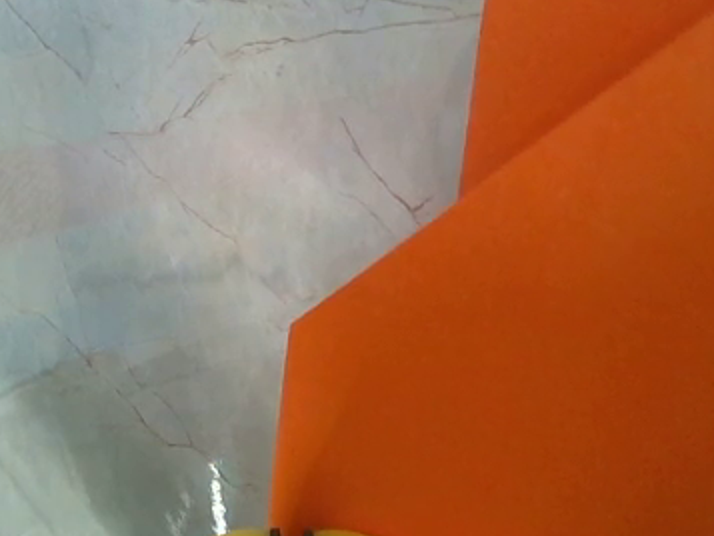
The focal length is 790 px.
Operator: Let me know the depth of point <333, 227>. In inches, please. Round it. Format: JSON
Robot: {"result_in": 4}
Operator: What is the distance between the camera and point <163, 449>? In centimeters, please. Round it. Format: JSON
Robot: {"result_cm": 17}
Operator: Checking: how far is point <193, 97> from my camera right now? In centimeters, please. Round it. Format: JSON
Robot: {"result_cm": 13}
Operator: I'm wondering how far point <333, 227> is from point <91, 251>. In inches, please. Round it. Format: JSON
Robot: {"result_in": 3}
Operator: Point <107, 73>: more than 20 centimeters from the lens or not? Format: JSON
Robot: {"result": false}
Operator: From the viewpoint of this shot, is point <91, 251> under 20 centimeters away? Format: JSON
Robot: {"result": true}
